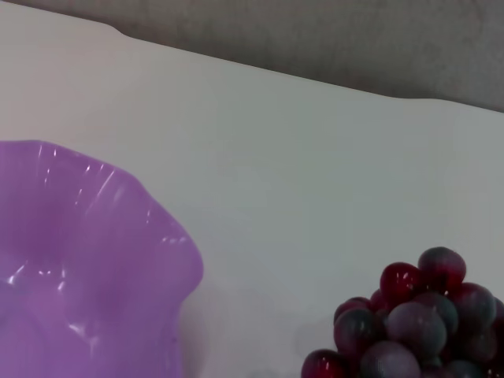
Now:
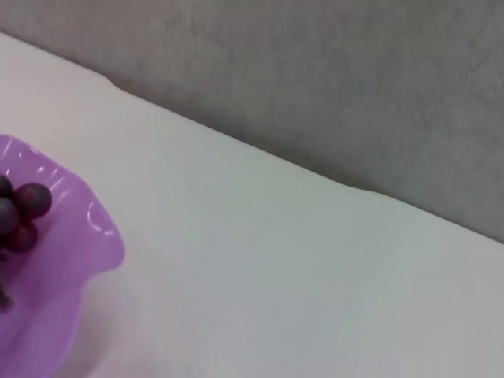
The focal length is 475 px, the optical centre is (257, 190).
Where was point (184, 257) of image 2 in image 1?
[252, 228]
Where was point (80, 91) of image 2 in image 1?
[88, 49]
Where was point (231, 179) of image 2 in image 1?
[273, 120]
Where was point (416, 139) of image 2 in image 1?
[471, 31]
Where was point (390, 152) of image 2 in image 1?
[441, 51]
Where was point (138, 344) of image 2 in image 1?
[234, 344]
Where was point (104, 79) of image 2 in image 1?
[108, 28]
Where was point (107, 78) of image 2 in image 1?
[111, 25]
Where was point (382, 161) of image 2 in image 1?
[432, 63]
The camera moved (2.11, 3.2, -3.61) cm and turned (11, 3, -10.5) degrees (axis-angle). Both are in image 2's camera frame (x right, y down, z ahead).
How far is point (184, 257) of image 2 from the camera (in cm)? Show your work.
In image 1: (252, 228)
Lens distortion: small
With the camera's turn undone = (252, 228) rotated by (-11, -3, 10.5) degrees = (211, 318)
Parallax in y = 318 - 257 = 61 px
Pixels from centre = 318 - 190 = 128 px
Depth = (focal length * move down - pixels from centre * move ahead) / parallax = (475 * 3.2 - 128 * (-3.61)) / 61 = (1520 - (-462.08)) / 61 = 1982.08 / 61 = 32.5 cm
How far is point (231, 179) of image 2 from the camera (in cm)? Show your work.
In image 1: (273, 120)
Lens distortion: small
With the camera's turn undone = (273, 120) rotated by (-11, -3, 10.5) degrees = (252, 213)
Parallax in y = 213 - 179 = 34 px
Pixels from centre = 213 - 190 = 23 px
Depth = (focal length * move down - pixels from centre * move ahead) / parallax = (475 * 3.2 - 23 * (-3.61)) / 34 = (1520 - (-83.03)) / 34 = 1603.03 / 34 = 47.1 cm
